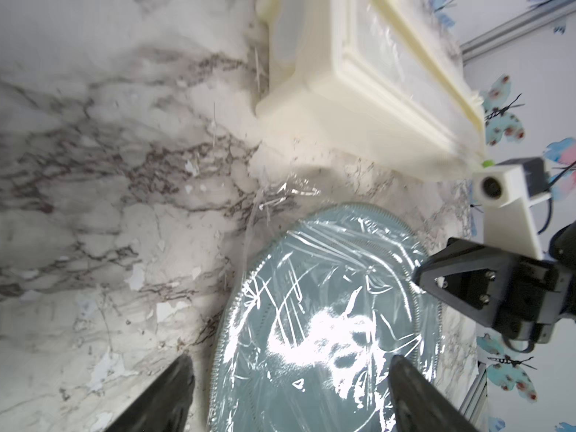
Query: Do you need to move left to be aligned with the plastic wrap @ column 326, row 308? Yes or no?
Result: No.
